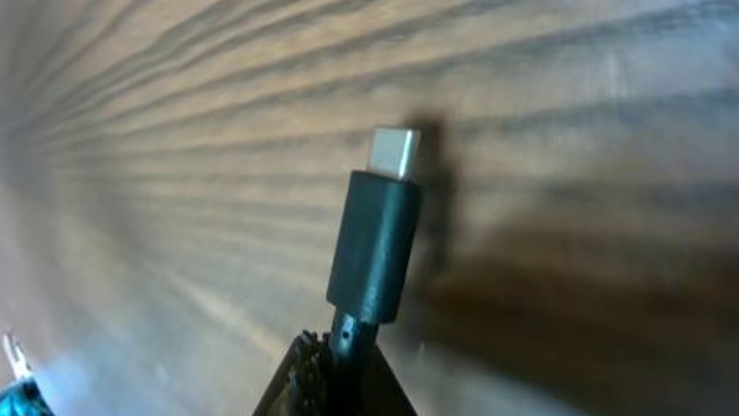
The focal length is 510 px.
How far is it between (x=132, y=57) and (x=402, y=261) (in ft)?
0.345

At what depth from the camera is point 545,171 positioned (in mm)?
69

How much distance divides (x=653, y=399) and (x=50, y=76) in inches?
8.47

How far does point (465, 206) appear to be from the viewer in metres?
0.080

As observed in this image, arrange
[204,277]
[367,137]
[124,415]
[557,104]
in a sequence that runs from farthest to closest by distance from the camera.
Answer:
1. [124,415]
2. [204,277]
3. [367,137]
4. [557,104]

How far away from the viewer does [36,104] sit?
0.217 metres

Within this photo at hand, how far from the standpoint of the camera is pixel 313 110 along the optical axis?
0.095 m

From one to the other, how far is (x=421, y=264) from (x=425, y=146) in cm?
2.3

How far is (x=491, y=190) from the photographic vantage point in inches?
3.00

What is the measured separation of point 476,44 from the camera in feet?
0.223

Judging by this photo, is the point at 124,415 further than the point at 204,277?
Yes

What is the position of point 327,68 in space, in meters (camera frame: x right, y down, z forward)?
(-0.007, -0.025, 0.088)

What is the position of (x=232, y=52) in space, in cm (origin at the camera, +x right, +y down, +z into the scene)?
(-2.9, -3.3, 10.5)

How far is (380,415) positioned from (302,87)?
0.193 ft

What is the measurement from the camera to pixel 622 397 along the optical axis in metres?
0.076

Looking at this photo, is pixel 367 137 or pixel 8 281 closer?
pixel 367 137

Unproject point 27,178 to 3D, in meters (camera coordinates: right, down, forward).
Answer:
(-0.197, -0.017, 0.283)

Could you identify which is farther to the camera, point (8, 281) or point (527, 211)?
point (8, 281)

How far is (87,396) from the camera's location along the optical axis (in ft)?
1.433

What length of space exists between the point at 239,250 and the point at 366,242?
2.76 inches

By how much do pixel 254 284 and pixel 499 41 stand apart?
98 millimetres

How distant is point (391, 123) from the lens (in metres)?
0.084

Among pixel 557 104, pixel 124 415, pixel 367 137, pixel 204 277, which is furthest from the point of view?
pixel 124 415
